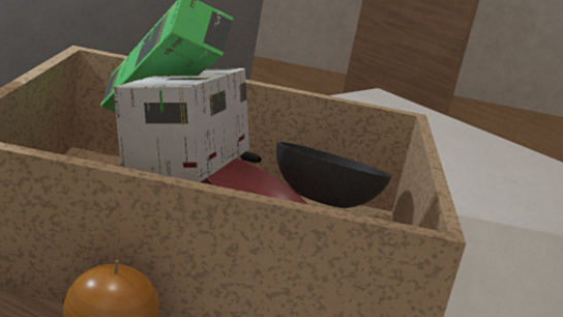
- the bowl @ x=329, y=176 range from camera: 0.667 metres.
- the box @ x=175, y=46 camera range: 0.572 metres.
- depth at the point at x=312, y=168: 0.670 metres.
